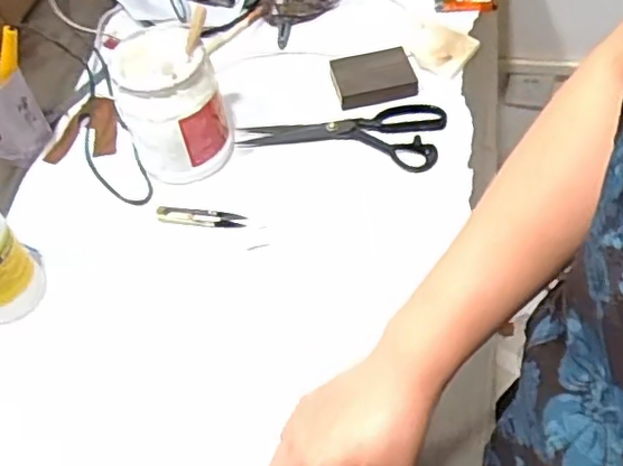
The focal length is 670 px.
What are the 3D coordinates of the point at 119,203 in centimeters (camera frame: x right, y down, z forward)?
(-23.0, -3.6, 79.7)

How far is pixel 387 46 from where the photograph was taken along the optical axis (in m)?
0.942

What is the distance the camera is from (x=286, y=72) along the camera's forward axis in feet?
3.095

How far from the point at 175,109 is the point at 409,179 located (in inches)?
11.15

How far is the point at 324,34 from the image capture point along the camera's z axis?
0.995 meters

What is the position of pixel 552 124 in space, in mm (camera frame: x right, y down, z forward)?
(144, -65, 398)

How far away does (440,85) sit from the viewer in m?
0.895

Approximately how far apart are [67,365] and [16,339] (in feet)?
0.211

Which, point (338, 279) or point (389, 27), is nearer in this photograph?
point (338, 279)

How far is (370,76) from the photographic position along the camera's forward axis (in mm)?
886

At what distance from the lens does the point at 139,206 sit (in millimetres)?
798

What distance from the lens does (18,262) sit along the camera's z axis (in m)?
0.674

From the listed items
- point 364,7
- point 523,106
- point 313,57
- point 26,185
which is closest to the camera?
point 26,185

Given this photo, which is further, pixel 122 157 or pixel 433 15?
pixel 433 15

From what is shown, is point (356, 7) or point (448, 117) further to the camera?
point (356, 7)

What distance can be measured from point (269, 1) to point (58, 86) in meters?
0.362

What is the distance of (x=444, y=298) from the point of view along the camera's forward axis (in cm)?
40.8

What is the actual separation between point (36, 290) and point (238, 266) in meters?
0.223

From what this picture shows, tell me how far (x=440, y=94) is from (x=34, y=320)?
57.1 cm

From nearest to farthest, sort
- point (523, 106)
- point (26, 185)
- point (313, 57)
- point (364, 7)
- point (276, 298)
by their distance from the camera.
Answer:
point (276, 298) < point (26, 185) < point (313, 57) < point (364, 7) < point (523, 106)

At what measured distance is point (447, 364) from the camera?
40.7 cm

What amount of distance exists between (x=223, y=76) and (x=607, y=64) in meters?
0.643

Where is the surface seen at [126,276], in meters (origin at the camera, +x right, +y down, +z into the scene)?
(-0.210, 0.049, 0.754)
